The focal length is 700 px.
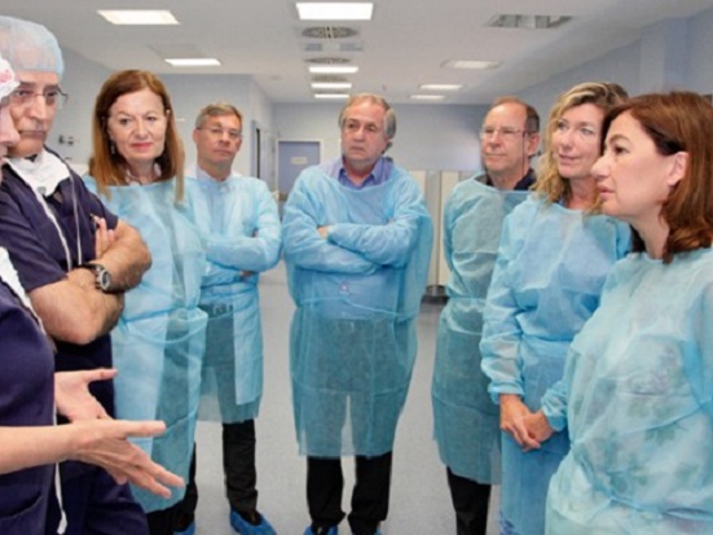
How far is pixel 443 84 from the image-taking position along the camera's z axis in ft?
36.0

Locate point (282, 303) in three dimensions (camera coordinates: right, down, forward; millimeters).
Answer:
(-699, 342, 6551)

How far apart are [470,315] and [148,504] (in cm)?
106

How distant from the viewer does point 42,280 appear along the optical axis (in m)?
1.16

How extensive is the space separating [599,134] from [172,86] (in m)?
9.34

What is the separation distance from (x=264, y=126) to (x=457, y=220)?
1029 cm

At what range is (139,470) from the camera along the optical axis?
3.24 feet

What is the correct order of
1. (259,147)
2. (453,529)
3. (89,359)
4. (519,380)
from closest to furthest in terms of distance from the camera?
1. (89,359)
2. (519,380)
3. (453,529)
4. (259,147)

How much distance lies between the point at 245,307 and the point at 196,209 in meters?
0.44

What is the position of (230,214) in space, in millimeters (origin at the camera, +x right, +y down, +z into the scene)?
(-444, -187, 2436)

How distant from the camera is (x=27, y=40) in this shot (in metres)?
1.31

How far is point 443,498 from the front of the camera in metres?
2.80

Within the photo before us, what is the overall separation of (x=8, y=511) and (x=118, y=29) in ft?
21.3

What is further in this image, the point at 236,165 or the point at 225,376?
the point at 236,165

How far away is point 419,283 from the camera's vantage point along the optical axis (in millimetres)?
2367

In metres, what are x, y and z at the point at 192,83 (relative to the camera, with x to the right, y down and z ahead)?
(-2.39, -2.67, 9.99)

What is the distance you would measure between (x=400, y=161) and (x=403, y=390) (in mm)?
11961

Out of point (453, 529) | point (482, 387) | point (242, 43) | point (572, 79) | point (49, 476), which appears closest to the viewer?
point (49, 476)

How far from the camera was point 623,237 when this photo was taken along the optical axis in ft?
5.40

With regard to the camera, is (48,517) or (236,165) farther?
(236,165)

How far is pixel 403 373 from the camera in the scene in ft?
7.69

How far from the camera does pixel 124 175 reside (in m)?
1.85

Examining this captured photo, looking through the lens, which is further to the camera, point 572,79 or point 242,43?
point 572,79
